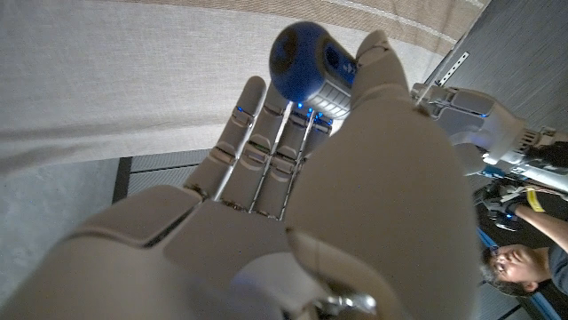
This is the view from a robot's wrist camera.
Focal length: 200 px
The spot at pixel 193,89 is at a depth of 577mm.
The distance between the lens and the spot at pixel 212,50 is 519mm.
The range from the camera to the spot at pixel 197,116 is 646mm.
